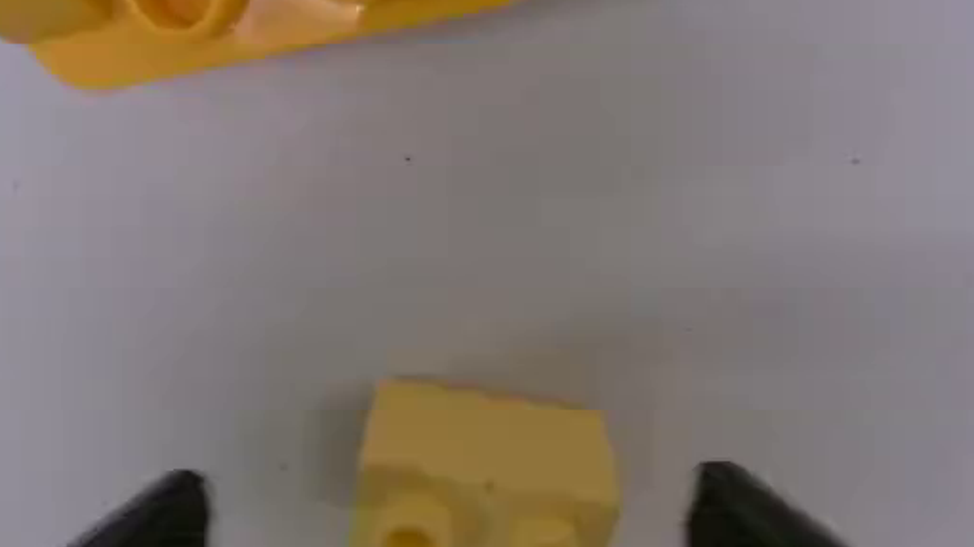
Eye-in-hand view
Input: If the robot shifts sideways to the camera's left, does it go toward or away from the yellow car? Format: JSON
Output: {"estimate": "toward"}
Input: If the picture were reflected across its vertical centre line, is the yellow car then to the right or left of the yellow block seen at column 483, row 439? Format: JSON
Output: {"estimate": "right"}
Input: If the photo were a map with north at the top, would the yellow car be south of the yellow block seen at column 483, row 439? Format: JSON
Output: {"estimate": "no"}
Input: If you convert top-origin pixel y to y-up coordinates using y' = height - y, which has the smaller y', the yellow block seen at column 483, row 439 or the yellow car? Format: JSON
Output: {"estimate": "the yellow block"}
